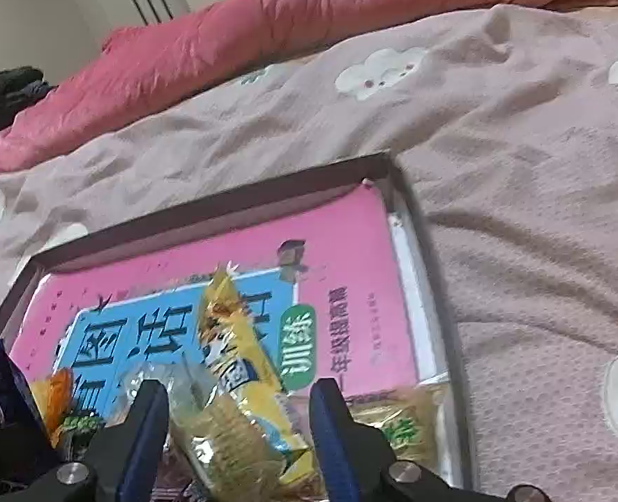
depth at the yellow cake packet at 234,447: 0.113 metres
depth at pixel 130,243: 0.305 metres
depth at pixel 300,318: 0.217 metres
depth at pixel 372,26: 0.598 metres
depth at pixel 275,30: 0.612 metres
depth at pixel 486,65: 0.351 metres
